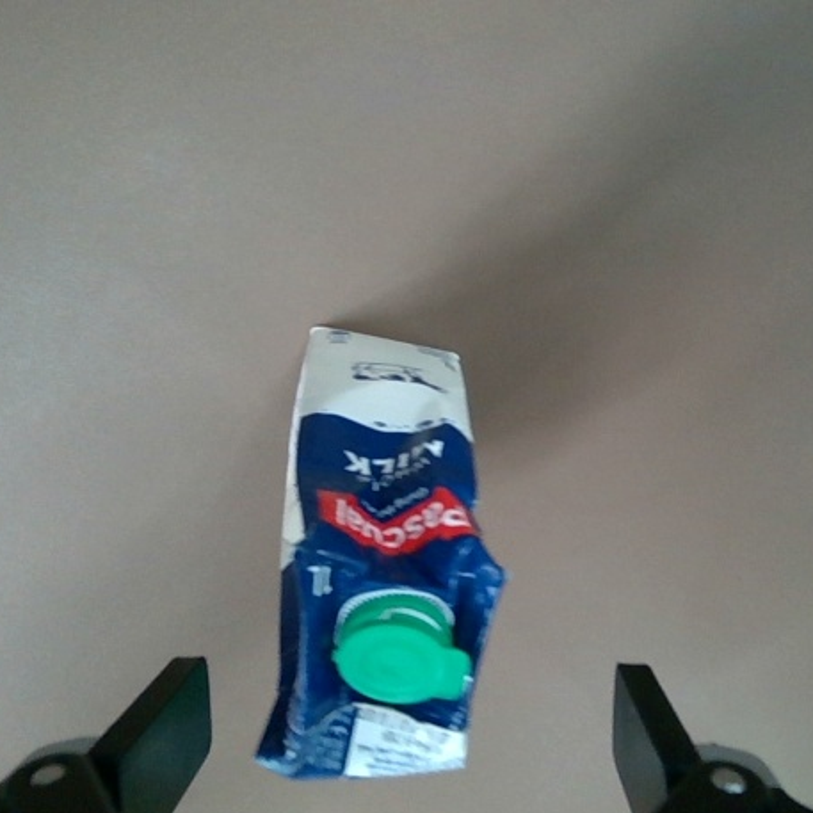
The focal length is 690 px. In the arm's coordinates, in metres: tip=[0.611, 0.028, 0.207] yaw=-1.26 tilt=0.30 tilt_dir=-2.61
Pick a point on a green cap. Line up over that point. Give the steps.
Green cap: pixel (397, 657)
Going straight down, the gripper lands at: (416, 642)
Gap right in the image ≈ -0.005 m
Gap up in the image ≈ -0.005 m
Image right, in the arm's axes = (cos(yaw), sin(yaw)) = (cos(-1.26), sin(-1.26)) = (0.306, -0.952)
Image up, in the arm's axes = (-sin(yaw), cos(yaw)) = (0.952, 0.306)
Move = gap right × image right + gap up × image up = -0.005 × (0.306, -0.952) + (-0.005) × (0.952, 0.306) = (-0.006, 0.003) m
New position = tip + move = (0.611, 0.028) + (-0.006, 0.003) = (0.605, 0.031) m
Length of the move = √((-0.006)² + 0.003²) = 0.007 m
Already lined up (within 0.02 m)? 0.007 < 0.02, so yes
